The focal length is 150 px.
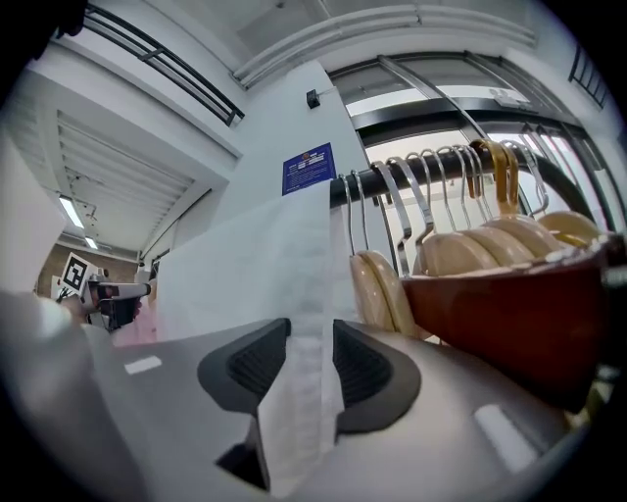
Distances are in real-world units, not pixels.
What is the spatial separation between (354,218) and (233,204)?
0.871 meters

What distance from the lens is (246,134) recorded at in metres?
1.246

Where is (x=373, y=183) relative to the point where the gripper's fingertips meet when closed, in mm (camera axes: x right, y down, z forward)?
(56, -105, 3)

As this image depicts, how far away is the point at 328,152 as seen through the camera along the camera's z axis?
0.676 m

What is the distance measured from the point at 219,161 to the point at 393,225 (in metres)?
1.405

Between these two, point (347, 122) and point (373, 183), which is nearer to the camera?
point (373, 183)

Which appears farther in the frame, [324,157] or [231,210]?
[231,210]

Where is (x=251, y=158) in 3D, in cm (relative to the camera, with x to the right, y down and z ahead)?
(-49.3, -72.1, 103.5)

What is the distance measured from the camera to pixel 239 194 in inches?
38.22

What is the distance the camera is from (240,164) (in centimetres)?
110.0

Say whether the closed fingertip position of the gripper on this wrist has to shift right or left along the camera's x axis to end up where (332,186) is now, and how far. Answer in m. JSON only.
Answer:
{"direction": "right", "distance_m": 0.025}

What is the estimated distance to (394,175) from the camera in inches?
3.99

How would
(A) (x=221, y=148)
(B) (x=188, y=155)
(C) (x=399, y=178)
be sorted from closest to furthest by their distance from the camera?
(C) (x=399, y=178), (B) (x=188, y=155), (A) (x=221, y=148)

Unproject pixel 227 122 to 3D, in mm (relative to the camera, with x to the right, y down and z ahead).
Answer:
(-1001, -1486, 1285)

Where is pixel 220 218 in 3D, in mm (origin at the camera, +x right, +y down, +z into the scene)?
(-710, -230, 1028)

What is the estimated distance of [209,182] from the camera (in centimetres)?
109.4

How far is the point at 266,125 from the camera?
1.084 meters

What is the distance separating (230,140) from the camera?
3.371 ft

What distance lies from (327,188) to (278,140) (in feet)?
3.585

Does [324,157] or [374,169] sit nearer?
[374,169]

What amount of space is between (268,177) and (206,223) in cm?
77.1

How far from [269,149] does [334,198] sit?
1097mm

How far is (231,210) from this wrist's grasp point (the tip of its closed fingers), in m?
1.088

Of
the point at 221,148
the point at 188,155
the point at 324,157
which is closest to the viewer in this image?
the point at 324,157

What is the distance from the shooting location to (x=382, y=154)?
0.963 meters

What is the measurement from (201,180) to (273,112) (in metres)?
0.948
